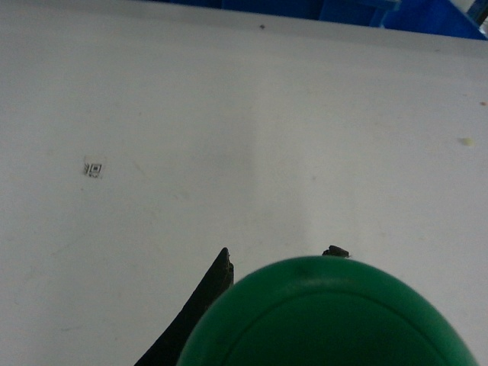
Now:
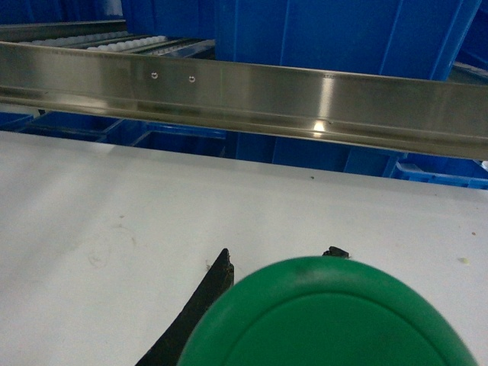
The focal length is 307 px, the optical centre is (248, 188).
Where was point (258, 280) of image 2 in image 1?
on the gripper
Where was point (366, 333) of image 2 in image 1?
on the gripper
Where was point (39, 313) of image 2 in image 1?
out of view
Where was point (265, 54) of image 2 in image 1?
out of view
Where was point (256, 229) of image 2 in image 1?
[168, 102]
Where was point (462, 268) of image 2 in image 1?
[463, 152]
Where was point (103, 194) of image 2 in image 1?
out of view
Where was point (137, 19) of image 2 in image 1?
out of view
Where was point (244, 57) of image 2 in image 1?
out of view
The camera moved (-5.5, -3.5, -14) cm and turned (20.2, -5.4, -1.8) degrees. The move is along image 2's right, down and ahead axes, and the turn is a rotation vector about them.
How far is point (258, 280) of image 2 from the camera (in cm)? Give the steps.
In image 1: it moves with the camera, so can't triangulate
Estimated depth ≈ 7.7 cm
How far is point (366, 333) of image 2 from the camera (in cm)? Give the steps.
In image 1: it moves with the camera, so can't triangulate
Estimated depth ≈ 6.7 cm
